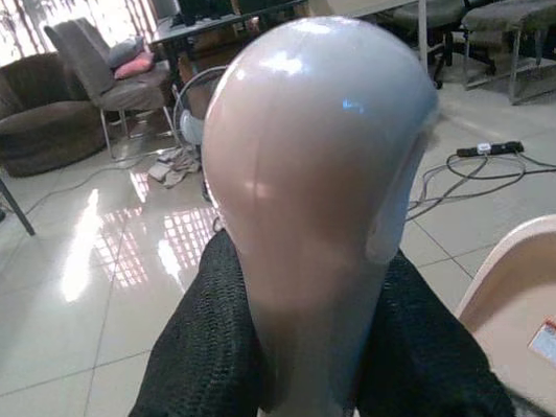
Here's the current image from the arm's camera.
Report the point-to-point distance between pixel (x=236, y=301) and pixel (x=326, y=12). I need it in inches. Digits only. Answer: 71.4
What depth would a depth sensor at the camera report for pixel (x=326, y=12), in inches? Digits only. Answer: 66.4
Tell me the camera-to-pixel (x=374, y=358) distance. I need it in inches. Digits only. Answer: 2.6
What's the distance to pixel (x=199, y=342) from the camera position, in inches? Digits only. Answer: 2.4
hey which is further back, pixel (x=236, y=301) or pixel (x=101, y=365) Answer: pixel (x=101, y=365)
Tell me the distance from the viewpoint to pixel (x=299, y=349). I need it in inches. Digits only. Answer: 2.6
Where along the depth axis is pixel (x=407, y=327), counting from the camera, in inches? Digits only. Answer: 2.4
